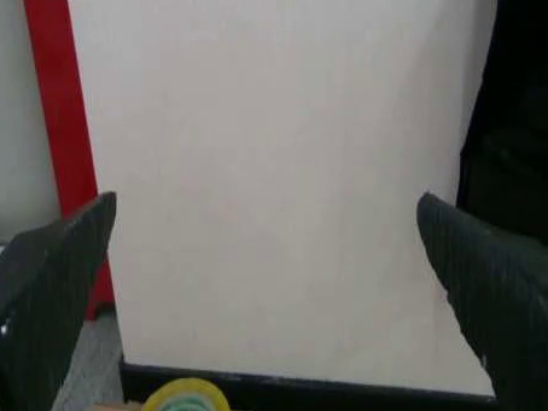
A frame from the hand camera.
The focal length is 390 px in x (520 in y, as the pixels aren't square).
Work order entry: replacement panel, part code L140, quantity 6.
Between the point at <153, 368> and the point at <401, 108>, which is at greater depth?
Answer: point at <153, 368>
What's the camera depth reading for the point at <274, 312>? Measure in mm. A rough figure will do.
Answer: 555
How much distance separates the camera from the point at <122, 85>? Measure in mm. A rough figure will do.
Answer: 481
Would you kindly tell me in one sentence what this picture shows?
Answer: It shows a pale, flat surface seen between two dark gripper fingers, with a red strip to the left and part of a round yellow item at the bottom.
Say which is more distant from the camera: the point at <369, 318> or the point at <372, 13>.
Answer: point at <369, 318>
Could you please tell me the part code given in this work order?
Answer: L140
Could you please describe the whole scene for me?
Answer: A large, plain whitish panel or surface fills most of the view, with a red strip along its left side, a dark area on the right and a black edge along the bottom. A round yellow object with a pale greenish centre is partly visible at the bottom. Two dark gripper fingers reach in from the left and right sides.
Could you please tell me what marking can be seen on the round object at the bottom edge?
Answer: It has ring-shaped bands, with a yellow outer ring around a pale greenish centre.
